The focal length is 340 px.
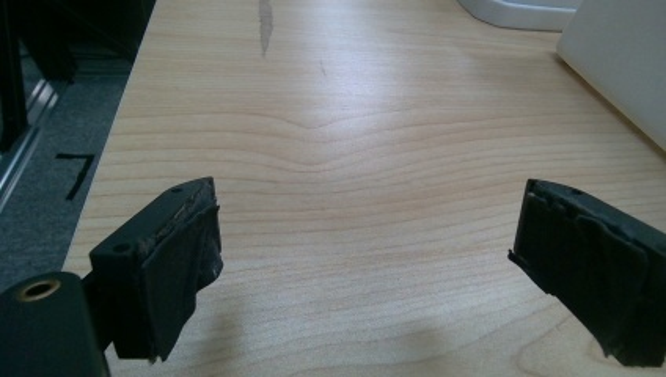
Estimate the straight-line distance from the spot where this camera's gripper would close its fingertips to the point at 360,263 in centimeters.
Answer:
2.7

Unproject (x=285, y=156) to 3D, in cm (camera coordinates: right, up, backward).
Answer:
(-2.3, 1.5, -16.1)

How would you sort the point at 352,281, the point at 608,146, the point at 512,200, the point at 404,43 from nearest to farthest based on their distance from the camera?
the point at 352,281 → the point at 512,200 → the point at 608,146 → the point at 404,43

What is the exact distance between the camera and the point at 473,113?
20.7cm

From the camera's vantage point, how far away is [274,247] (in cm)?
13.0

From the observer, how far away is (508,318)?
0.123 meters

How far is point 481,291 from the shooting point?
129mm

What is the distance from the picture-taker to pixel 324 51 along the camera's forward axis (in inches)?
9.05

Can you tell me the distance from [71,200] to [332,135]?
3.317ft

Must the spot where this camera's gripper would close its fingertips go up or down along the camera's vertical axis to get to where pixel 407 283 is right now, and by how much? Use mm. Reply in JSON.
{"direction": "down", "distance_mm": 28}

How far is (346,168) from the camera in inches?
6.34

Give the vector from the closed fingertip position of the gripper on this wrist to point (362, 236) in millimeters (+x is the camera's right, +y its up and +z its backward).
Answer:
(2, -12, -25)

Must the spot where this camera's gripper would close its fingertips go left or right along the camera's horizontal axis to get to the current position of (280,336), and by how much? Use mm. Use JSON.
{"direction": "left", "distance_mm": 27}

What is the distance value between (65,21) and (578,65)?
4.819 feet

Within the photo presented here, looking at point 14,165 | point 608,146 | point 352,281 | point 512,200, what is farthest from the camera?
point 14,165

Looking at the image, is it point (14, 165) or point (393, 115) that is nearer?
point (393, 115)

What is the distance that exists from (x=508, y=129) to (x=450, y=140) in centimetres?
4.4

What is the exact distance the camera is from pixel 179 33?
0.218 metres

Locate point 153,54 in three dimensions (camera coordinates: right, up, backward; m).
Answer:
(-0.106, 0.079, -0.199)

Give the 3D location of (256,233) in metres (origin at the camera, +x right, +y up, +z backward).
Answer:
(-0.030, -0.017, -0.132)

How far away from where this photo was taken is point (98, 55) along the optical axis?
1307 millimetres

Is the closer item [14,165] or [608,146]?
[608,146]

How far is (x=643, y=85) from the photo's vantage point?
21.7cm

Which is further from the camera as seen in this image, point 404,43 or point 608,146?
point 404,43

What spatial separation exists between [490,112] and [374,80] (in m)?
0.075

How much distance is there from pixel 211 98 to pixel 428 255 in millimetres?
134

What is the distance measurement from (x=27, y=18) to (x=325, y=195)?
1.370m
